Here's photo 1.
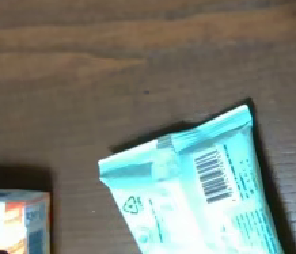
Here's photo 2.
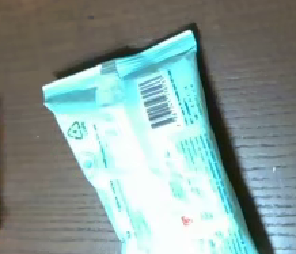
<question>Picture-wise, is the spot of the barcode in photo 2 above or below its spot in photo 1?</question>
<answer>above</answer>
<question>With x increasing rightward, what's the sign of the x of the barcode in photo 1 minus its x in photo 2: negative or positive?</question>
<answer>positive</answer>
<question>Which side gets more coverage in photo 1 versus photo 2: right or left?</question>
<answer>left</answer>
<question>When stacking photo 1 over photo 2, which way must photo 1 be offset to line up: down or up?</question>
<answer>up</answer>
